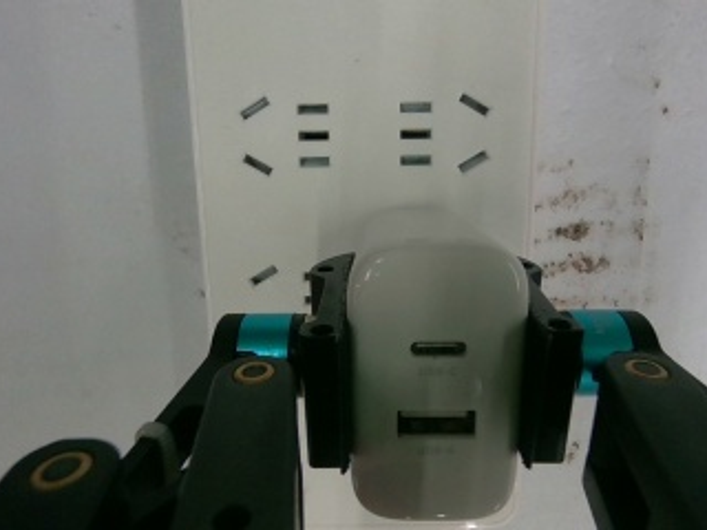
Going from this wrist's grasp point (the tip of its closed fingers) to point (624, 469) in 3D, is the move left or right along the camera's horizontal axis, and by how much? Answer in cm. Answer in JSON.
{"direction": "right", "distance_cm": 2.4}

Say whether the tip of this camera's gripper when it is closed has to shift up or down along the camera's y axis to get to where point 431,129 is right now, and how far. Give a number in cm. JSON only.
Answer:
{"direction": "up", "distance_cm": 4.1}

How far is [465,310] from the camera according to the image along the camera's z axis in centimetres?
8.1

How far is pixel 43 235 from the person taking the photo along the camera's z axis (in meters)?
0.156

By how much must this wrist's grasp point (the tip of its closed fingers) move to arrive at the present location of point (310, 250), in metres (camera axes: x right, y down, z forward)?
(-0.024, -0.012, 0.011)

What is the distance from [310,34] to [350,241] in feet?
0.165

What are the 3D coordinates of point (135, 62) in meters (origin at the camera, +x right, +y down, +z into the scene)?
(-0.065, -0.060, 0.144)

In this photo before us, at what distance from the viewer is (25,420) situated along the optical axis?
170mm

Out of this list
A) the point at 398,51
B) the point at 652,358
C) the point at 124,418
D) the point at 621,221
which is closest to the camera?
the point at 652,358

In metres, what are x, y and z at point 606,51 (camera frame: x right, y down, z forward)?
(0.074, -0.063, 0.137)

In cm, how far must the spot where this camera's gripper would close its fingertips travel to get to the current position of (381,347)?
3.1

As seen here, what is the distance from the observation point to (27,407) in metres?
0.169

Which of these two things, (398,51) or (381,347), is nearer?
(381,347)

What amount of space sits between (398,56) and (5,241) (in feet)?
0.451

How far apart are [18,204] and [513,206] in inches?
5.94

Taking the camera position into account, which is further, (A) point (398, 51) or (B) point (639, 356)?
(A) point (398, 51)

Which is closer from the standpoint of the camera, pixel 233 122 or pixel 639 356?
pixel 639 356

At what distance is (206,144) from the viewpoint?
0.392 ft

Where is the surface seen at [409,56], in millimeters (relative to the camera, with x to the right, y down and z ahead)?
(13, -49, 113)

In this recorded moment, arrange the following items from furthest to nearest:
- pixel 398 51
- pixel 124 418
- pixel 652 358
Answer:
1. pixel 124 418
2. pixel 398 51
3. pixel 652 358

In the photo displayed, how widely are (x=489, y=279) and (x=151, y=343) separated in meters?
0.124

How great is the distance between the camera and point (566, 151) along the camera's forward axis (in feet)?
0.470

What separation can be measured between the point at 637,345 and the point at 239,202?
9.2 centimetres

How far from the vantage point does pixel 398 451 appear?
8.7cm

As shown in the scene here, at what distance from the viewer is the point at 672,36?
13.6 centimetres

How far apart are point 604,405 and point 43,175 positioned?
0.543ft

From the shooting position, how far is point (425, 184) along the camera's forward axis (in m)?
0.118
